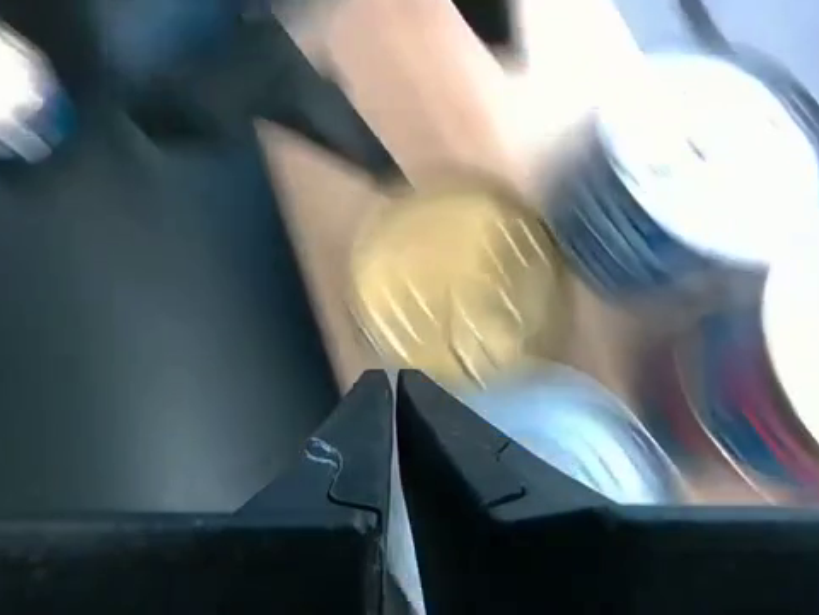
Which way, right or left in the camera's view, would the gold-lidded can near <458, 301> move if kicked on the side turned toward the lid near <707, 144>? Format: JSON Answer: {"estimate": "left"}
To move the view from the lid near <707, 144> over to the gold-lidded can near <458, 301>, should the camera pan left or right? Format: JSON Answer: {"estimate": "left"}
